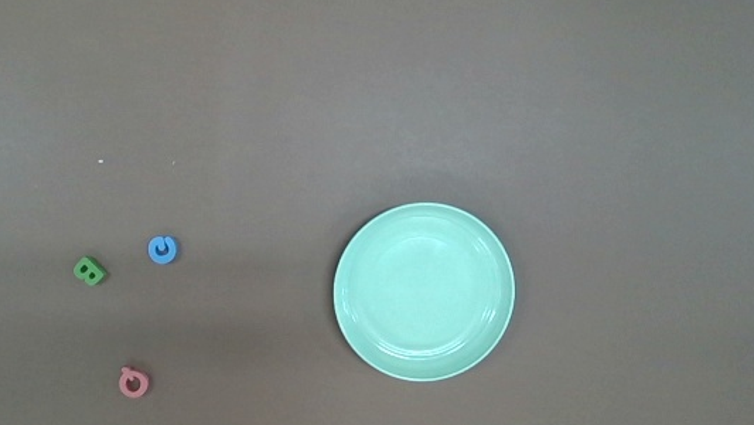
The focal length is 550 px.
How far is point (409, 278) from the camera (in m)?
0.614
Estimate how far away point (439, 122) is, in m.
0.598
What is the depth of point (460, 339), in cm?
62.0
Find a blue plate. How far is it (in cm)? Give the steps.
Pixel: (422, 285)
Endpoints: (334, 291), (514, 291)
Size in the image = 514 − 334 = 180 px
True size ≈ 19.8 cm
Distance = focal length × true size / size in the image = 550 × 19.8 / 180 = 60.5 cm
